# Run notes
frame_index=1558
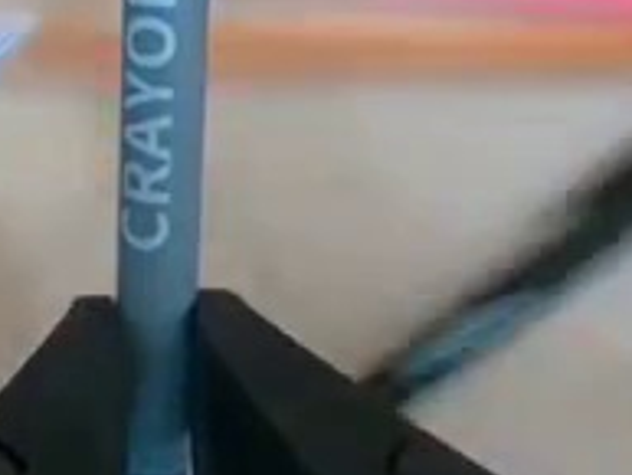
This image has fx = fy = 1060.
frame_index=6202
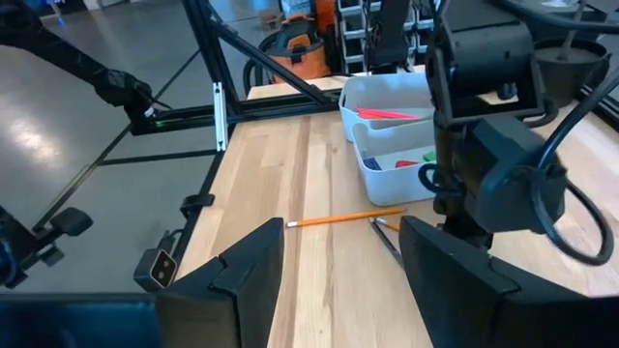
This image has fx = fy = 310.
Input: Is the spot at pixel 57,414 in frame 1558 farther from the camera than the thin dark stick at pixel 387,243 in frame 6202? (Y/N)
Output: N.
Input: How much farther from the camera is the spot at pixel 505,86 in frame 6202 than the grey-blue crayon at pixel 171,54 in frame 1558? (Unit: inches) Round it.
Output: 7 in.
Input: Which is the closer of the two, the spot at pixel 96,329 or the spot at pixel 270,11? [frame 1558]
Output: The spot at pixel 96,329.
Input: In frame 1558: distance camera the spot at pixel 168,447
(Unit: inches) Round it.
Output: 4 in.
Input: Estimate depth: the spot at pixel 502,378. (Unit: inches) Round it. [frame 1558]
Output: 9 in.
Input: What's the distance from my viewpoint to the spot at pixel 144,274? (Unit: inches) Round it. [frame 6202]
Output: 16 in.
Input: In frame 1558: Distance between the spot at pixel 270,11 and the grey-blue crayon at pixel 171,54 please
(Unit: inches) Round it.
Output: 6 in.
